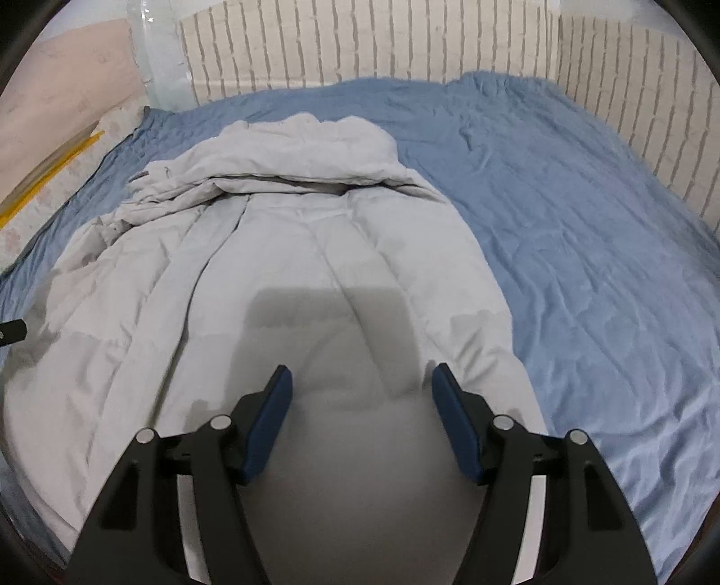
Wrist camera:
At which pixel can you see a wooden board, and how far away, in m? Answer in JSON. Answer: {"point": null, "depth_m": null}
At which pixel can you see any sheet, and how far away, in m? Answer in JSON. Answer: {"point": [586, 270], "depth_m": 0.261}
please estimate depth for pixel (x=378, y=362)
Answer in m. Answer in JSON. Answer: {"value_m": 0.146}
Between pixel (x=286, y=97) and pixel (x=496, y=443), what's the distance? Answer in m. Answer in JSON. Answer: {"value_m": 1.171}
